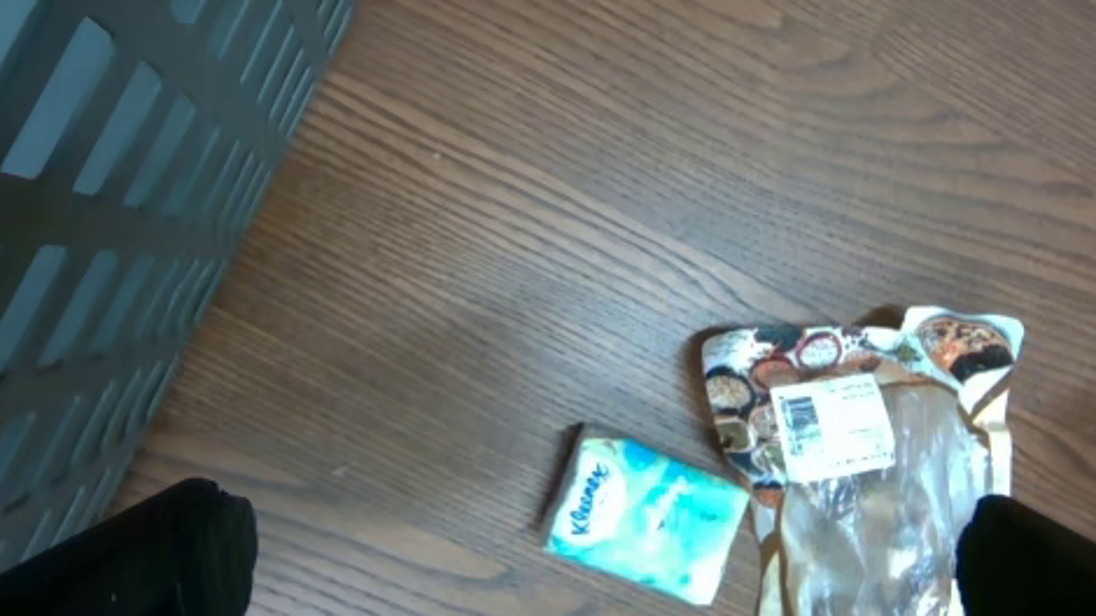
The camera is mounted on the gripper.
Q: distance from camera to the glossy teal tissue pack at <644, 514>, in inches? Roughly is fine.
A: ~12 inches.
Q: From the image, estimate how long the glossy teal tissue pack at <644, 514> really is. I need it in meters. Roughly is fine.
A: ~0.07 meters.
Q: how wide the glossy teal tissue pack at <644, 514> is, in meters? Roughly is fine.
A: ~0.05 meters.
